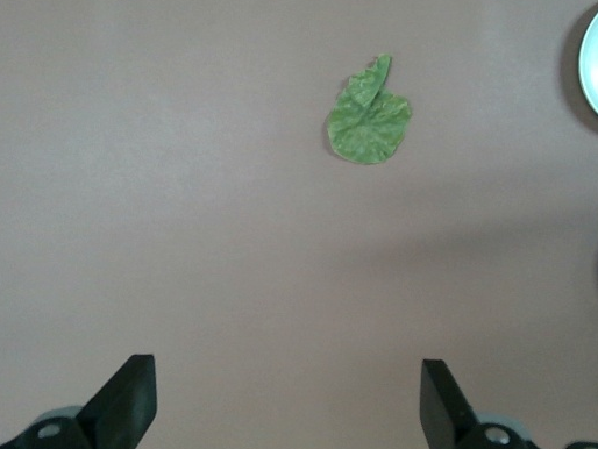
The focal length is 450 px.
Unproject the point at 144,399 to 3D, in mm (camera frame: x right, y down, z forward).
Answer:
(-49, 56, 146)

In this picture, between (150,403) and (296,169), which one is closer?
(150,403)

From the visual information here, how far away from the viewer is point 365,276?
64.7 cm

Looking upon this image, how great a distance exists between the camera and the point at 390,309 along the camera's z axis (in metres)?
0.652

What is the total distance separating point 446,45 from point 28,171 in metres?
0.608

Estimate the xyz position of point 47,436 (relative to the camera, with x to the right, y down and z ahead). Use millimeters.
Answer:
(-59, 50, 110)

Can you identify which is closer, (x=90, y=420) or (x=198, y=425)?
(x=90, y=420)

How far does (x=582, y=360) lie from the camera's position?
65.4cm

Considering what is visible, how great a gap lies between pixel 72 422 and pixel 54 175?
0.609 m

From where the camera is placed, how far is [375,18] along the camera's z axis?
605 millimetres

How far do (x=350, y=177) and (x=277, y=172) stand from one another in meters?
0.103

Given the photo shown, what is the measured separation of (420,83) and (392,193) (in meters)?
0.158

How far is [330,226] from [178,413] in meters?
0.356

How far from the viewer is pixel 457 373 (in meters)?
0.660

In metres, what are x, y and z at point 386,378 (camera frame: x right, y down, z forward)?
(0.130, 0.226, 0.663)

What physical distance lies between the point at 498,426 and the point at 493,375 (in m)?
0.626

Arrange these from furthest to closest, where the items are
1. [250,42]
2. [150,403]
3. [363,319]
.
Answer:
[363,319] → [250,42] → [150,403]

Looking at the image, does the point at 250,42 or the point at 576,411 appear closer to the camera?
the point at 250,42

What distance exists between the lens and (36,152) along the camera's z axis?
63.7 centimetres

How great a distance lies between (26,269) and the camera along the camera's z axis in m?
0.657

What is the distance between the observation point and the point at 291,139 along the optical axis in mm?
627

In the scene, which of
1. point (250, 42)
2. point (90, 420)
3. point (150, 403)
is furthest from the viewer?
point (250, 42)

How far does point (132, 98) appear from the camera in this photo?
0.626 meters
